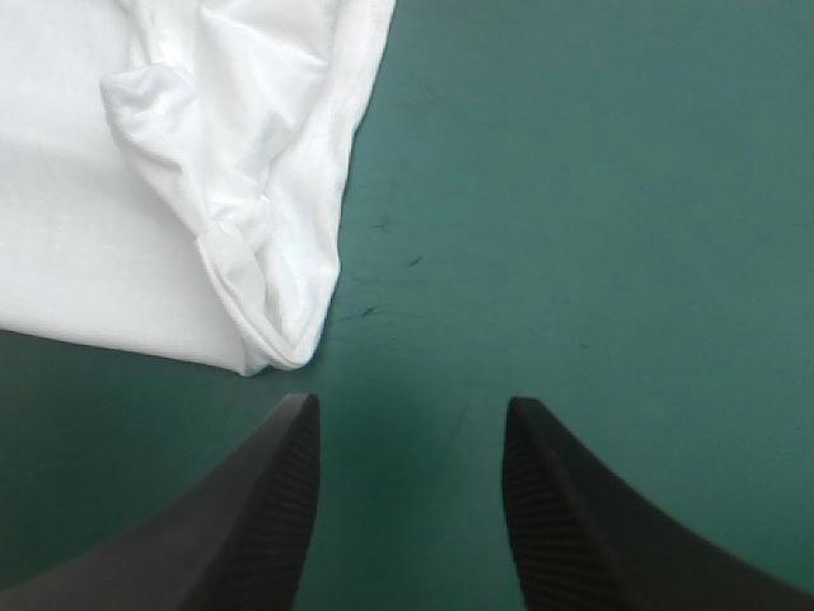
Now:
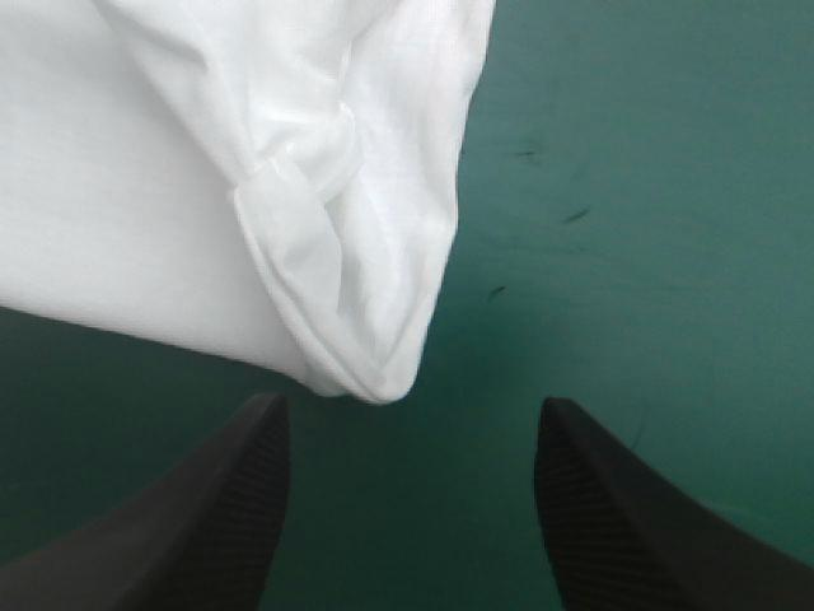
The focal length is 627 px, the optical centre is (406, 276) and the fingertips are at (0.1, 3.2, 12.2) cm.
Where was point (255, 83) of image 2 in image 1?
[209, 182]
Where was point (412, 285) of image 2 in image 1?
[311, 305]
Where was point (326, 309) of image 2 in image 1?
[255, 310]
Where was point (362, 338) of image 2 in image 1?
[279, 333]
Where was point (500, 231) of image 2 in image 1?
[367, 273]
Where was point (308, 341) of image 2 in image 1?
[242, 324]
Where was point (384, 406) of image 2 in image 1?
[295, 373]
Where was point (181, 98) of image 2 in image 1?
[166, 190]
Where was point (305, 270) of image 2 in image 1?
[241, 282]
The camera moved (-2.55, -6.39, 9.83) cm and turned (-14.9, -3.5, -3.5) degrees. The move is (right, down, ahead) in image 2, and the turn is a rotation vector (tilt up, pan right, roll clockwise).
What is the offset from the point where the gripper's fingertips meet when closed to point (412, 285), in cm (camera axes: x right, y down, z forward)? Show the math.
Match in image 1: (311, 305)
Lens distortion: small
Without the rotation = (311, 305) rotated by (14.9, 3.5, 3.5) degrees = (352, 135)
Disparity in y = 135 − 285 = -150 px
Pixels from centre = 135 − 276 = -141 px
Depth = (focal length × move down − pixels from centre × move ahead) ÷ disparity = (627 × (-6.39) − (-141) × 9.83) ÷ (-150) = (-4006.53 − (-1386.03)) ÷ (-150) = -2620.5 ÷ (-150) = 17.5 cm
Right of the camera = (x − centre x) × depth ÷ focal length = (412 − 406) × 17.5 ÷ 627 = 0.2 cm
Down from the camera = (y − centre y) × depth ÷ focal length = (285 − 276) × 17.5 ÷ 627 = 0.3 cm
Offset = (right, down, depth) − fingertips = (0.2, 0.3, 17.5) − (0.1, 3.2, 12.2) = (0.1, -2.9, 5.3) cm
Would the fingertips close on that exact spot? no
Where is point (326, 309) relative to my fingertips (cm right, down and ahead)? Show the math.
Match in image 1: (255, 310)
Lens distortion: small
Without the rotation = (255, 310) rotated by (14.9, 3.5, 3.5) degrees = (296, 137)
Disparity in y = 137 − 309 = -172 px
Pixels from centre = 137 − 276 = -139 px
Depth = (focal length × move down − pixels from centre × move ahead) ÷ disparity = (627 × (-6.39) − (-139) × 9.83) ÷ (-172) = (-4006.53 − (-1366.37)) ÷ (-172) = -2640.16 ÷ (-172) = 15.3 cm
Right of the camera = (x − centre x) × depth ÷ focal length = (326 − 406) × 15.3 ÷ 627 = -2.0 cm
Down from the camera = (y − centre y) × depth ÷ focal length = (309 − 276) × 15.3 ÷ 627 = 0.8 cm
Offset = (right, down, depth) − fingertips = (-2.0, 0.8, 15.3) − (0.1, 3.2, 12.2) = (-2.1, -2.4, 3.1) cm
Would the fingertips close on that exact spot? no
